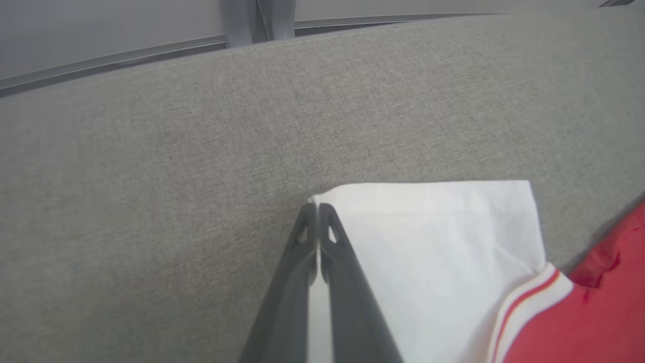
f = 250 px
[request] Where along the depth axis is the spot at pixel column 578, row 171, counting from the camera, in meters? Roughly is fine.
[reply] approximately 0.18m
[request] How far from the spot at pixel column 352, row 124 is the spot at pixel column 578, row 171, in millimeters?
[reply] approximately 185mm
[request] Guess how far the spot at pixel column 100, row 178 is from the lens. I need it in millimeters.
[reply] approximately 109mm
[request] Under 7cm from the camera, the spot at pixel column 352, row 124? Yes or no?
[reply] no
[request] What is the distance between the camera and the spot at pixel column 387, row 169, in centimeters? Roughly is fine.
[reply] approximately 14cm
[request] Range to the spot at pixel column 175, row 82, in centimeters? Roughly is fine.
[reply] approximately 13cm
